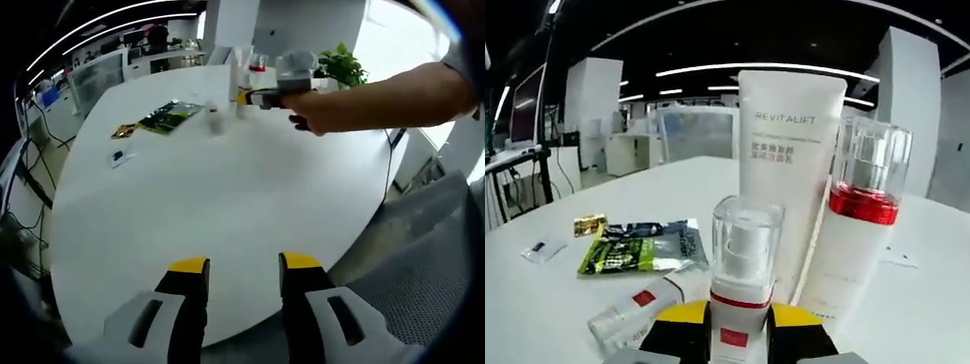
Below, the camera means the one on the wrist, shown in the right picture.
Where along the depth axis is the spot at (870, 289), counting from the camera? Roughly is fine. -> Looks like 0.18 m.
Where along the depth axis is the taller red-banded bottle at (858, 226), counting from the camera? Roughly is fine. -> Looks like 0.08 m.
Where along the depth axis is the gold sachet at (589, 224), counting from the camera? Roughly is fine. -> Looks like 0.30 m.
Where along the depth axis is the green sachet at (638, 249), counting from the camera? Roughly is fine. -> Looks like 0.24 m.
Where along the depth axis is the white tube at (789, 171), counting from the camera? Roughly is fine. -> Looks like 0.11 m.
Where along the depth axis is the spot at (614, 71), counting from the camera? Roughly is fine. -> Looks like 3.82 m.
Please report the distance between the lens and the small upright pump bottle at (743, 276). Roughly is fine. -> Around 0.08 m.
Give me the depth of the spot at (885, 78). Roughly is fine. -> The spot at (885, 78) sits about 1.89 m away.
